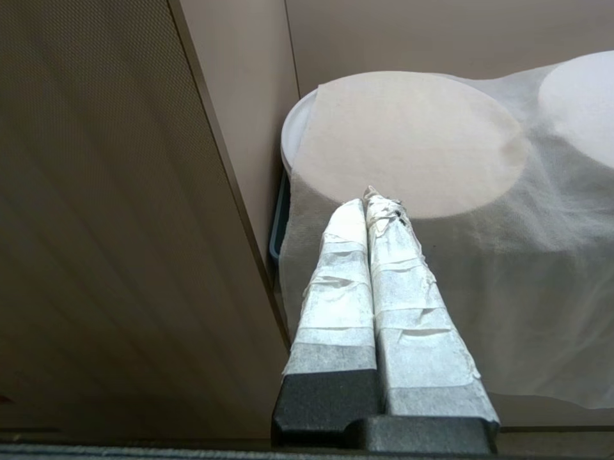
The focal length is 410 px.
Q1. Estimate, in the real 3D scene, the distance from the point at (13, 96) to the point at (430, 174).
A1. 303 mm

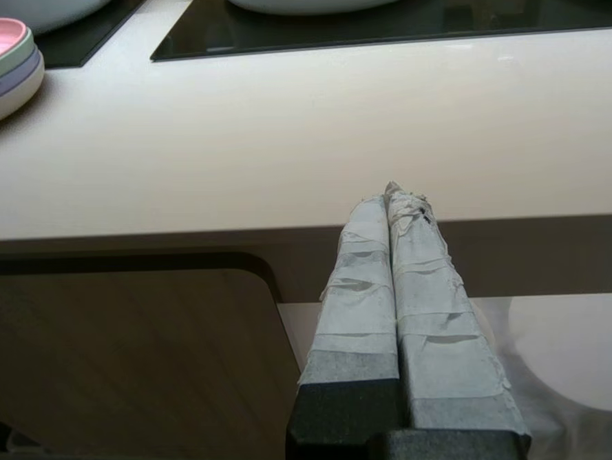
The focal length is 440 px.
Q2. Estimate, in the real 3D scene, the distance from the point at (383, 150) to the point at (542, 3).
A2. 314 mm

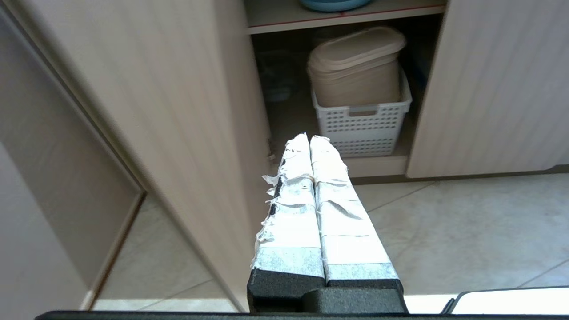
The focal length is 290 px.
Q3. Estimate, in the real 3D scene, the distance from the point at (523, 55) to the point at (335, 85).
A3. 393 mm

